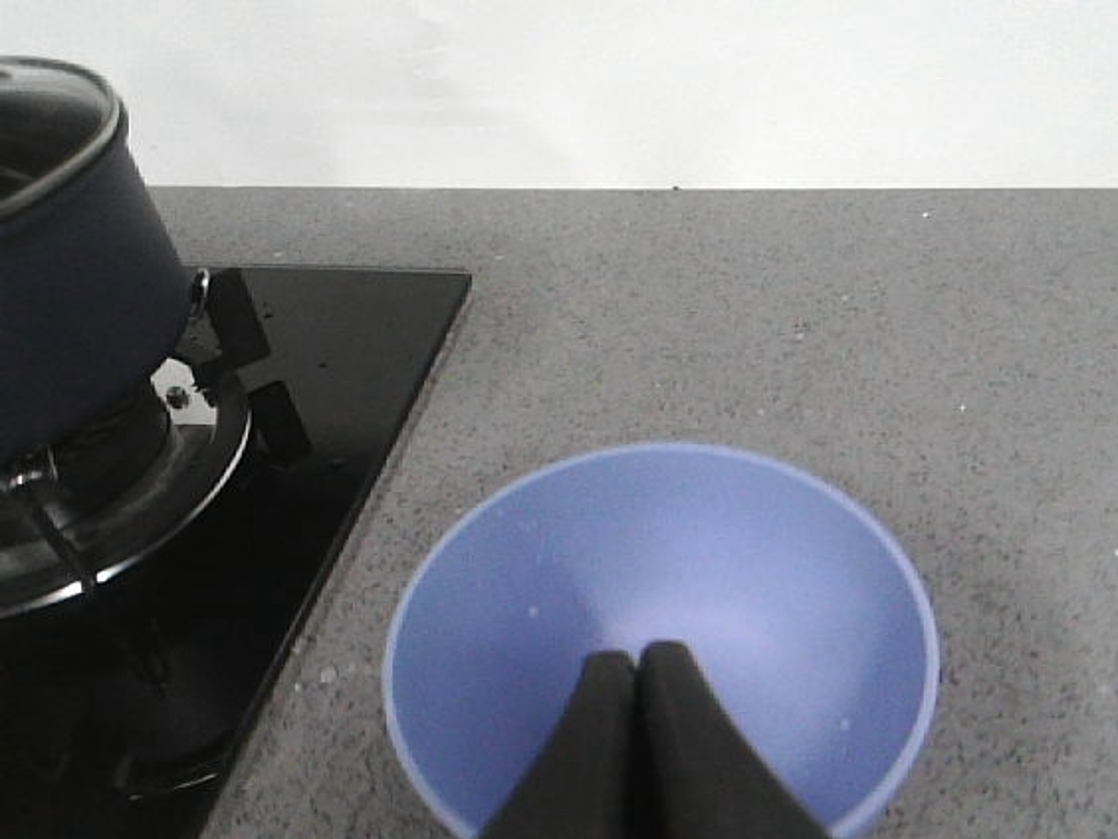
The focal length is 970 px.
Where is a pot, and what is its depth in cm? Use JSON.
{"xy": [94, 282], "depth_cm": 33.5}
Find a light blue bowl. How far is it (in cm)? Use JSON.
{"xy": [720, 550], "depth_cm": 33.2}
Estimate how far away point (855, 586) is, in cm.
29.7
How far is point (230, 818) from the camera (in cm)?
31.2
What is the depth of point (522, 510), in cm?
31.2
